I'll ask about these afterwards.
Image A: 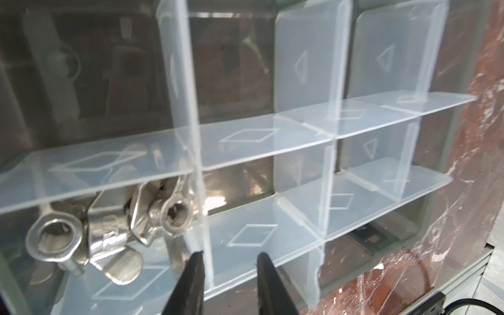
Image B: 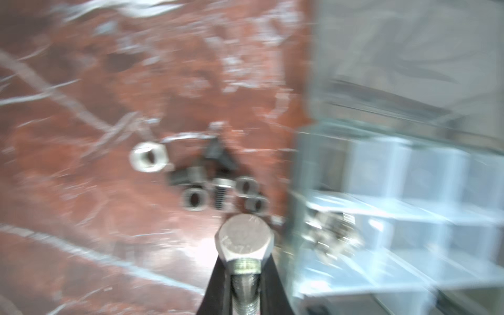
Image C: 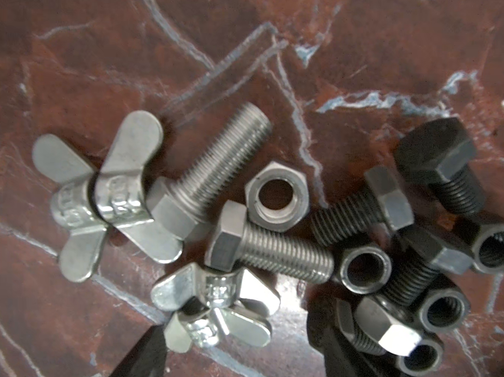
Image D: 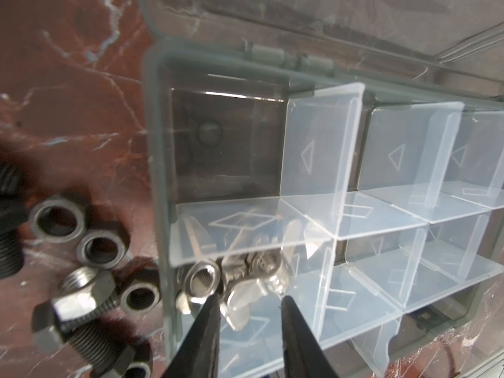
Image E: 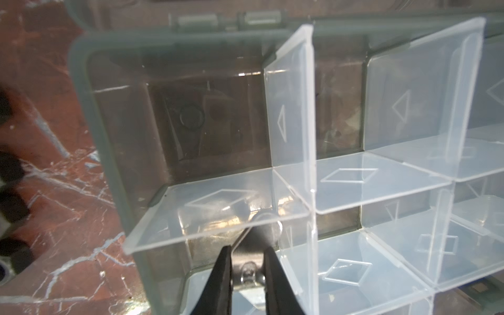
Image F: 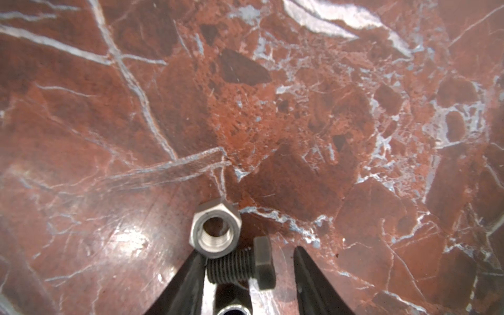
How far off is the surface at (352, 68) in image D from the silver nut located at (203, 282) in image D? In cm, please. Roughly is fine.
16
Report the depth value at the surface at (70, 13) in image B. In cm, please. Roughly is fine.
14
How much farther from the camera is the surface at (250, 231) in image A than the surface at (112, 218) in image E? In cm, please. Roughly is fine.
3
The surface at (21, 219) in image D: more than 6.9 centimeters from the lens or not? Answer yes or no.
Yes
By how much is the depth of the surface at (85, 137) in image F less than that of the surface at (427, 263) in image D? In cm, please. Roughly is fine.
11
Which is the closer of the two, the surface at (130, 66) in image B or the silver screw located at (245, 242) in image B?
silver screw located at (245, 242) in image B
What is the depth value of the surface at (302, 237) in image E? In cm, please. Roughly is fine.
9
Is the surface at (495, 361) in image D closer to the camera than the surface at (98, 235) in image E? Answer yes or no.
No
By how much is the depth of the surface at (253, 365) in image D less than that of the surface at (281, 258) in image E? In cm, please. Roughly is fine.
2
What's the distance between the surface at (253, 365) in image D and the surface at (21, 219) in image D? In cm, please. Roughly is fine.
12
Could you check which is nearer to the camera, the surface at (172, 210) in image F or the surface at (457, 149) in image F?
surface at (172, 210) in image F
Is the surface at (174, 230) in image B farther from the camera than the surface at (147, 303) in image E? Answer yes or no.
Yes
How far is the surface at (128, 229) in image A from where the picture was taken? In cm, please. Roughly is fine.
10
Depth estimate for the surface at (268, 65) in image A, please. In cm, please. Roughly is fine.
15
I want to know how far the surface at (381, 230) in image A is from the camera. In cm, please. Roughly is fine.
23
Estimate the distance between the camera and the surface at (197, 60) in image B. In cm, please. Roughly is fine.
16
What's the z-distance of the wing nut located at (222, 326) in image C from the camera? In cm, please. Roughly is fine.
10
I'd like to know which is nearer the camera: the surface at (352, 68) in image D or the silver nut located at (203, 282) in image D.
silver nut located at (203, 282) in image D
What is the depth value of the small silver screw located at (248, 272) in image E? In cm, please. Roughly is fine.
8
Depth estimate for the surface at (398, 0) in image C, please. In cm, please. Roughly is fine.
9
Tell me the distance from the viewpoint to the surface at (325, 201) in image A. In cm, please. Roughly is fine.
13
